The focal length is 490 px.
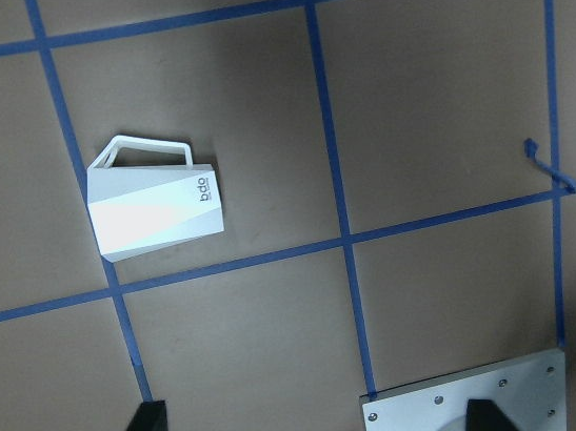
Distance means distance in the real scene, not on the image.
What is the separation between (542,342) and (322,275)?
29.0 cm

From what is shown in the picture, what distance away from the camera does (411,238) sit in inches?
20.64

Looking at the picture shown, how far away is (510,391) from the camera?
0.578 metres

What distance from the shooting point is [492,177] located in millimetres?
524

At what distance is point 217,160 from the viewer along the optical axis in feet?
1.551

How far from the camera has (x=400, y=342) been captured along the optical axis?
55.1cm

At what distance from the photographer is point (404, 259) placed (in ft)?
1.734

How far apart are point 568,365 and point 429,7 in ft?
1.491

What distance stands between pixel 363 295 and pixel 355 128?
0.592 feet

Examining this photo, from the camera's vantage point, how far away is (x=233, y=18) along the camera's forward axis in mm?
447

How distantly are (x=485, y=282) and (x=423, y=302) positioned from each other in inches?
2.97

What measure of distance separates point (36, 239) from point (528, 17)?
528mm

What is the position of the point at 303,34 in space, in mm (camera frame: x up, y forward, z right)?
(170, 460, 15)

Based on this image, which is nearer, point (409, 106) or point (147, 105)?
point (147, 105)

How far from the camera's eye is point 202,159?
470mm

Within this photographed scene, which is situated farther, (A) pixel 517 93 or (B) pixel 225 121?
(A) pixel 517 93

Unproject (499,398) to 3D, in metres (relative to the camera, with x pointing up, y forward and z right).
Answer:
(-0.220, 0.578, 0.253)

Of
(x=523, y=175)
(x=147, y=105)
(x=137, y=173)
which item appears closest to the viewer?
(x=137, y=173)

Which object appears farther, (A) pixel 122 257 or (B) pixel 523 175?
(B) pixel 523 175

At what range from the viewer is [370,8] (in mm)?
464

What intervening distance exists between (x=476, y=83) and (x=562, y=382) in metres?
0.375

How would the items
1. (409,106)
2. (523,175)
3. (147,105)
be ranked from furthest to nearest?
(523,175), (409,106), (147,105)

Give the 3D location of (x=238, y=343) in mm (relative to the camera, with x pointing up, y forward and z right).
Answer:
(-138, 519, -53)
